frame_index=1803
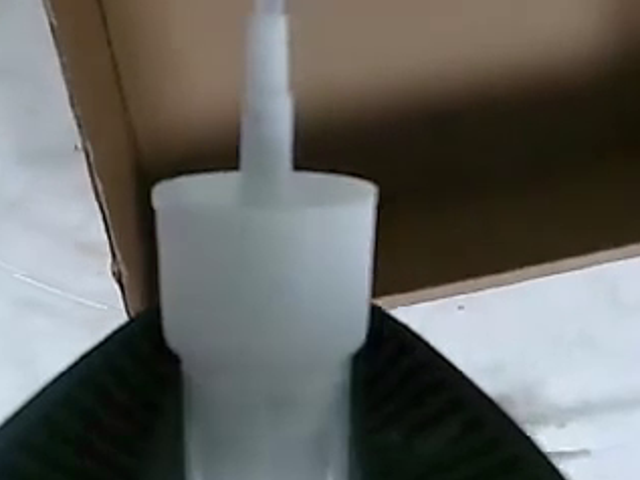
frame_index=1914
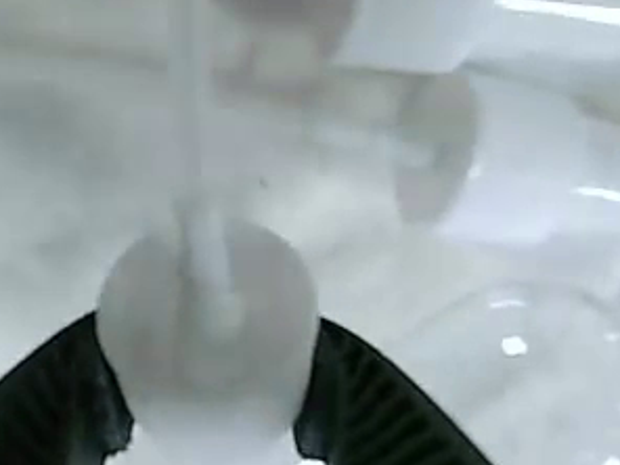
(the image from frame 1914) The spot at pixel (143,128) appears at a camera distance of 5 in.
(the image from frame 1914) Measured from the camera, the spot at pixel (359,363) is 5 in away.
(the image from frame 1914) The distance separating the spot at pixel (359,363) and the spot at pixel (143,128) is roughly 2 in.
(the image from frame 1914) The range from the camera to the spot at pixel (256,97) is 6 in.
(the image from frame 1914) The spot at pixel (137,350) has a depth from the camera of 5 in.
